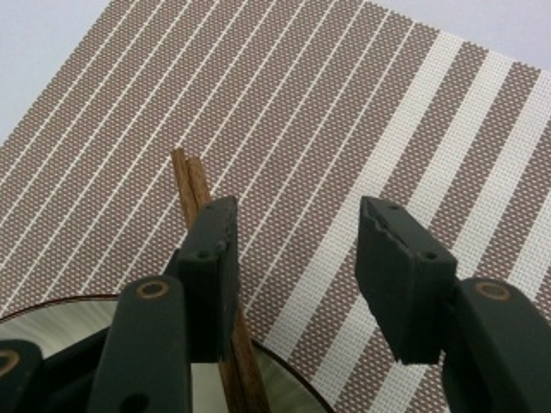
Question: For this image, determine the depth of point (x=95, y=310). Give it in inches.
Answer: 4.9

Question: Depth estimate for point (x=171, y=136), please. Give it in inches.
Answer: 6.6

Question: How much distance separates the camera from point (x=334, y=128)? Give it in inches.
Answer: 6.4

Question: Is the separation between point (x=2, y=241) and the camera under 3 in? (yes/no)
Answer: no

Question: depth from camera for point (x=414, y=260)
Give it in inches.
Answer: 2.8

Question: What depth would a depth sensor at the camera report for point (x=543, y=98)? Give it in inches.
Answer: 6.3

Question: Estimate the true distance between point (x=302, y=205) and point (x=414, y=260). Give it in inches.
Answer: 3.4

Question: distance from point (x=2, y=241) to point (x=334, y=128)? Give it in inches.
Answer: 6.1

